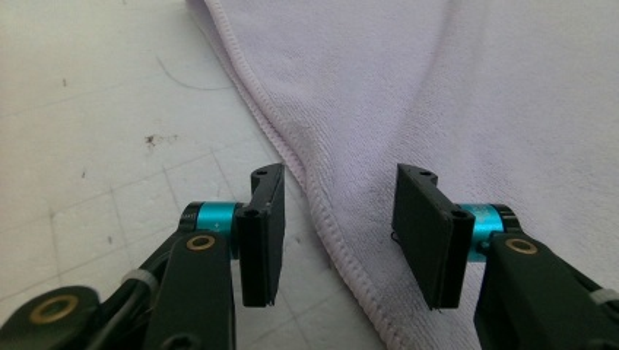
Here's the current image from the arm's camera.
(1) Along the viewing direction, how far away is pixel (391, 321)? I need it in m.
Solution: 0.098
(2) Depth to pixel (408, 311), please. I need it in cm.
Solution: 9.1
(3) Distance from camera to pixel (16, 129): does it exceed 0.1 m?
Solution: Yes
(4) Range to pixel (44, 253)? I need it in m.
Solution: 0.102
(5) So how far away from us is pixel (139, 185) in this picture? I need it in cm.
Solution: 11.8
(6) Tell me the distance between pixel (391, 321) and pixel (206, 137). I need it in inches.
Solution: 3.9
